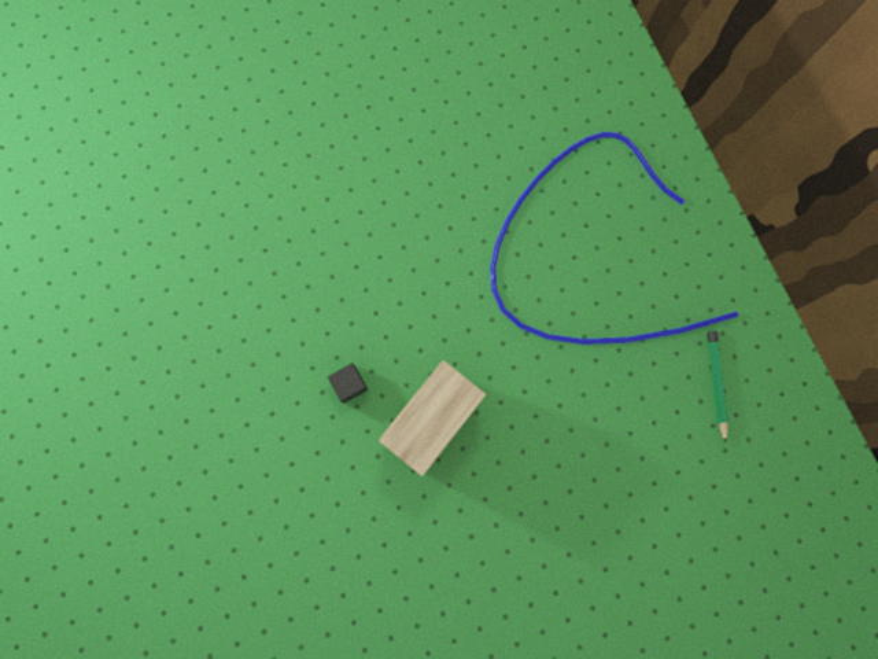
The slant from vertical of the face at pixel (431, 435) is 90°.
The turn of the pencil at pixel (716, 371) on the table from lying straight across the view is 87°.
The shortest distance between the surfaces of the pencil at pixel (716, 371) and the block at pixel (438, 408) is 0.192 m.
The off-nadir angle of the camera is 10°.
